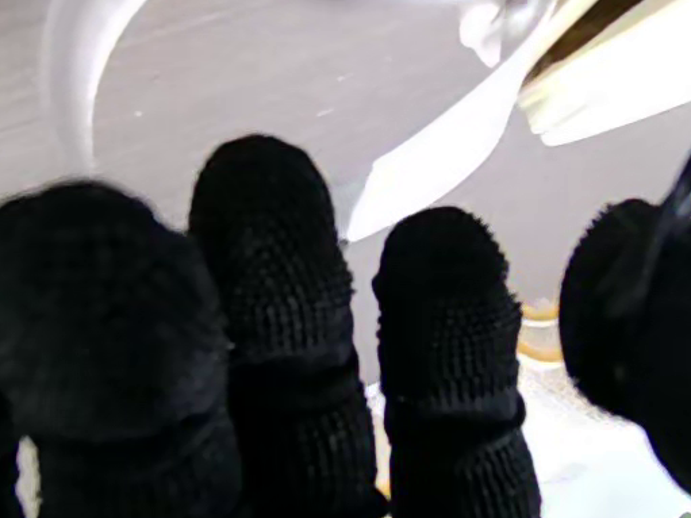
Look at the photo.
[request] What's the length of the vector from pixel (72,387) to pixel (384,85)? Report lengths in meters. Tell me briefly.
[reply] Straight-line distance, pixel (72,387) to pixel (384,85): 0.181 m.
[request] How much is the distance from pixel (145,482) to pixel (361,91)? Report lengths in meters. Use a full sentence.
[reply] From pixel (145,482) to pixel (361,91) it is 0.171 m.
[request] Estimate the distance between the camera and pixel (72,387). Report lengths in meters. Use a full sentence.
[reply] Pixel (72,387) appears at a camera distance of 0.061 m.
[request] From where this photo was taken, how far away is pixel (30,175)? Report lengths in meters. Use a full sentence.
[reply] Relative to the camera, pixel (30,175) sits at a depth of 0.173 m.
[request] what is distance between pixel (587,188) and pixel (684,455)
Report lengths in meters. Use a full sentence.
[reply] distance from pixel (587,188) to pixel (684,455) is roughly 0.355 m
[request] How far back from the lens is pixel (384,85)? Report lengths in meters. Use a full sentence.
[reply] The distance from the camera to pixel (384,85) is 0.227 m.
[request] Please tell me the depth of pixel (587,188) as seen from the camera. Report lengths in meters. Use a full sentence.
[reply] Looking through the camera, pixel (587,188) is about 0.411 m away.
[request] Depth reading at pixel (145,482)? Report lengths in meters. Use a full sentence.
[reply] The depth of pixel (145,482) is 0.068 m.
